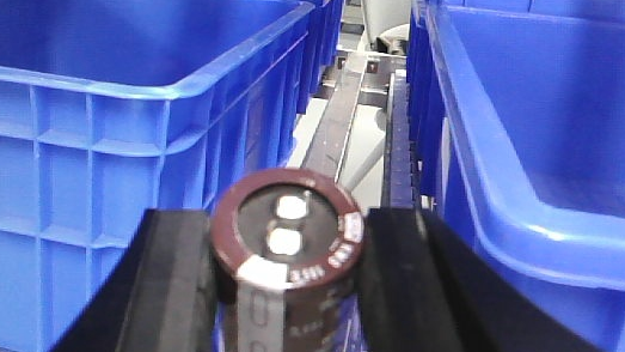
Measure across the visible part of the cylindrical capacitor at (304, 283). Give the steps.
Real size ~ 2.1 cm
Edges: (221, 283), (351, 283)
Size in the image = 351 - 221 = 130 px
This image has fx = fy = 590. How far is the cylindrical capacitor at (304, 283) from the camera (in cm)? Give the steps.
Distance = focal length * real size / size in the image = 590 * 2.1 / 130 = 9.5 cm
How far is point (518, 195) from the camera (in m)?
0.19
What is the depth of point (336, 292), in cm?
9.6
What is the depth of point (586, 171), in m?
0.61
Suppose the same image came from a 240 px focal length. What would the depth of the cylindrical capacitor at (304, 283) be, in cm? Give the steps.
Distance = focal length * real size / size in the image = 240 * 2.1 / 130 = 3.9 cm
